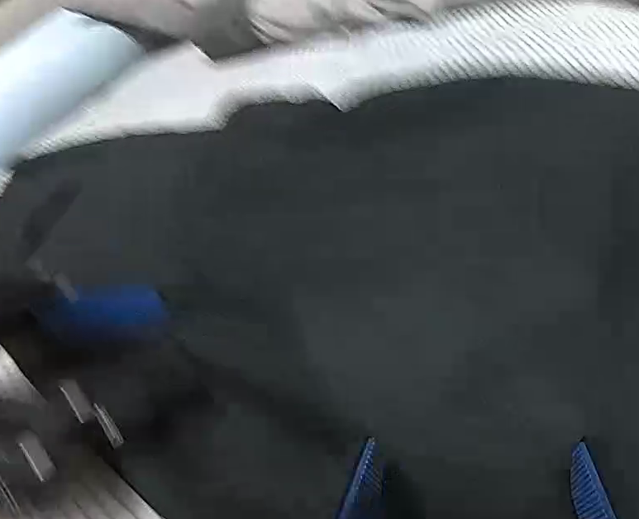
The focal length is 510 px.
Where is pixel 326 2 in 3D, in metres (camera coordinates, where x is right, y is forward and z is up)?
(-0.010, 0.574, 0.311)

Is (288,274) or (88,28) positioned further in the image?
(88,28)

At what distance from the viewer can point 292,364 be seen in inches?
7.64

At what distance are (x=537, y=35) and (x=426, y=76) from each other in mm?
133

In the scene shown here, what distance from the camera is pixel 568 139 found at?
0.226 m

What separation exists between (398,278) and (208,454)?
0.102m

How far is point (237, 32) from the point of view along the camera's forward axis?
24.15 inches

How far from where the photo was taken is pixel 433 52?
471 millimetres

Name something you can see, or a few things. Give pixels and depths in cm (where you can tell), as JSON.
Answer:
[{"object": "light blue bolster", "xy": [30, 87]}, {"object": "pants", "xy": [452, 292], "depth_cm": 18.9}]

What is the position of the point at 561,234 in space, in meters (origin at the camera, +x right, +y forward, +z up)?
(0.096, 0.190, 0.012)

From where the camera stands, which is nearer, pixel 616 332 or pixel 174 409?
pixel 616 332

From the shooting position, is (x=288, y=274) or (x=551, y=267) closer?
(x=551, y=267)

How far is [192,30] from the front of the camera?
2.521 ft

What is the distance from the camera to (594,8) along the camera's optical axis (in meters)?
0.466

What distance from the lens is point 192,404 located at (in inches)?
7.91

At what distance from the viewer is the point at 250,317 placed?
8.77 inches

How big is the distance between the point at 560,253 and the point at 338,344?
0.093 m

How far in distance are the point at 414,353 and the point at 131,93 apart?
68.6 centimetres
